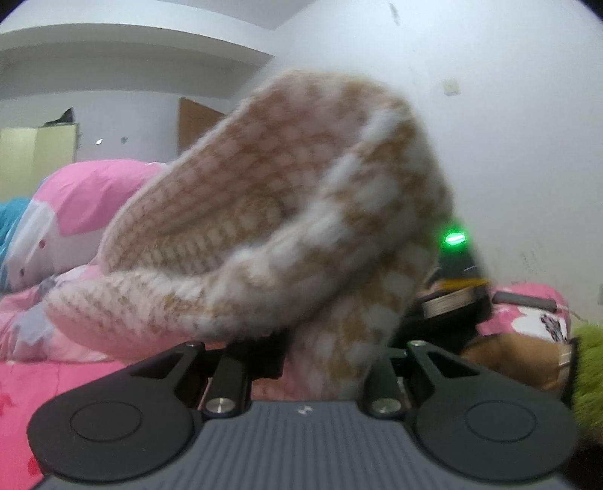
Q: Measure how far pixel (283, 420) and pixel (182, 73) are from each other. [centimetres] Leave out the unit.
A: 318
Q: Distance from pixel (138, 89) to pixel (355, 58), in centimetres? Leave out the unit.
A: 201
Q: Which of pixel (355, 58) and pixel (283, 420) is the camera farther from?
A: pixel (355, 58)
Q: Can you tell how far pixel (60, 274) is from the camera, in centimetres? Leave out the unit.
A: 49
Q: Estimate depth: pixel (460, 46). [centimetres] Leave out the unit.
A: 104
Q: Is pixel (138, 89) less than 400 centimeters away from where the picture was taken? Reply YES or NO.
A: YES
Q: Depth reading at pixel (260, 59), in centimetres? Leave out the unit.
A: 217
Q: How far does pixel (182, 73) lie from the point of view of this shot, in centimetres? Leave out the unit.
A: 225
